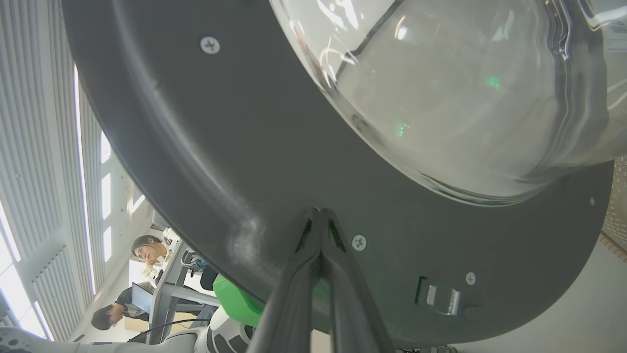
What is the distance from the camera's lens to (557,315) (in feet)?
1.251

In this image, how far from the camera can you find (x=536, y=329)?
15.74 inches

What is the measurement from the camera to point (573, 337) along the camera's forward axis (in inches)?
13.80

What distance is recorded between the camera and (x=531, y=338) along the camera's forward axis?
401 mm

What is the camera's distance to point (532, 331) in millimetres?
404
